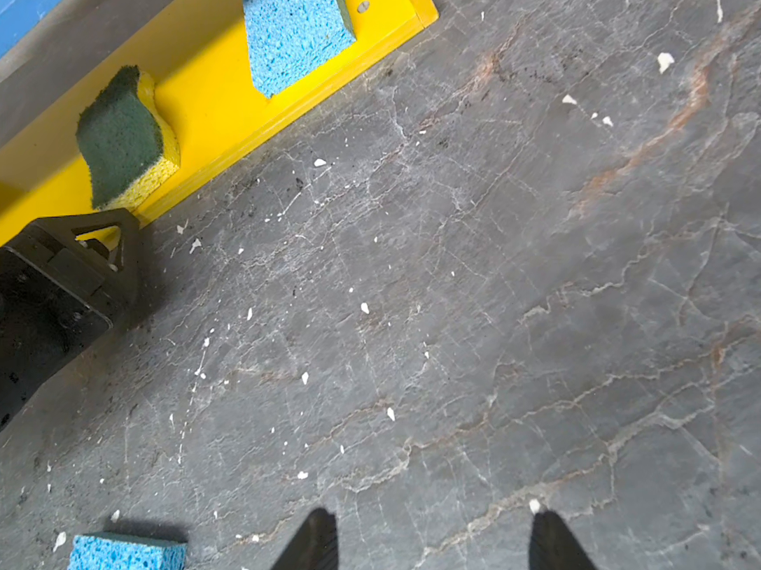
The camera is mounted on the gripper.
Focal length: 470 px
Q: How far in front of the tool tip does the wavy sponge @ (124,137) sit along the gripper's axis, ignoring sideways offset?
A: 11.3 inches
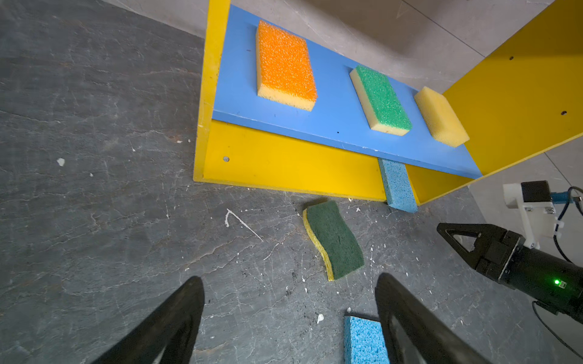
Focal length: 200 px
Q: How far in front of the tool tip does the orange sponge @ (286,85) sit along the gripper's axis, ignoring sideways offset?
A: 7.3 inches
